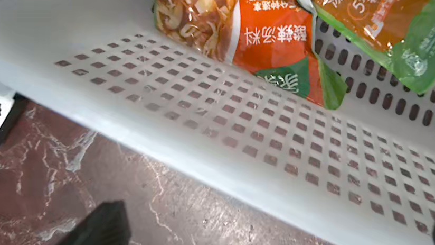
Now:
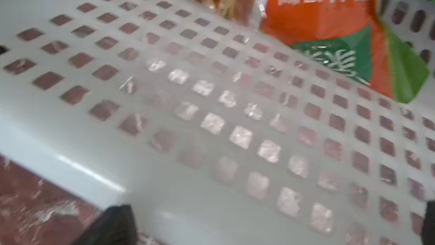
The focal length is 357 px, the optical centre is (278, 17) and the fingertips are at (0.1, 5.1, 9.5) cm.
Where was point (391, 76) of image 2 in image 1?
[322, 91]
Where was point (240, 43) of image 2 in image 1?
[219, 73]
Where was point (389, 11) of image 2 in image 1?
[323, 51]
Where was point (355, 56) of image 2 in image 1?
[297, 78]
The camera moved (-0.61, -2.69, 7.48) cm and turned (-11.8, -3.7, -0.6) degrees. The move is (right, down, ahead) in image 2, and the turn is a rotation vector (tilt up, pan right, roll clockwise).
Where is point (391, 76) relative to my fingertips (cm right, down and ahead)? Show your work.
Same point in image 1: (322, 91)
Lens distortion: small
Without the rotation = (322, 91) rotated by (11.8, 3.7, 0.6) degrees = (344, 17)
Parallax in y = 17 - 76 = -59 px
Pixels from centre = 17 - 17 = 0 px
Depth = (focal length * move down - pixels from centre * move ahead) / parallax = (357 * (-2.69) - 0 * 7.48) / (-59) = (-960.33 - 0) / (-59) = -960.33 / (-59) = 16.3 cm
Right of the camera ~ 5.2 cm
Down from the camera ~ 2.5 cm
From the fingertips = (right, down, depth) - fingertips = (5.2, 2.5, 16.3) - (0.1, 5.1, 9.5) = (5.1, -2.6, 6.8) cm
Is that point where the fingertips would close? no
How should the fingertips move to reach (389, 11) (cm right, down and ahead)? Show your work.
Same point in image 1: (323, 51)
Lens distortion: small
Without the rotation = (323, 51) rotated by (11.8, 3.7, 0.6) degrees = (347, -22)
Parallax in x = 347 - 389 = -42 px
Pixels from centre = 347 - 278 = 69 px
Depth = (focal length * move right - pixels from centre * move ahead) / parallax = (357 * (-0.61) - 69 * 7.48) / (-42) = (-217.77 - 516.12) / (-42) = -733.89 / (-42) = 17.5 cm
Right of the camera = (x - centre x) * depth / focal length = (389 - 278) * 17.5 / 357 = 5.4 cm
Down from the camera = (y - centre y) * depth / focal length = (11 - 17) * 17.5 / 357 = -0.3 cm
From the fingertips = (right, down, depth) - fingertips = (5.4, -0.3, 17.5) - (0.1, 5.1, 9.5) = (5.3, -5.4, 8.0) cm
Is that point where the fingertips would close? no
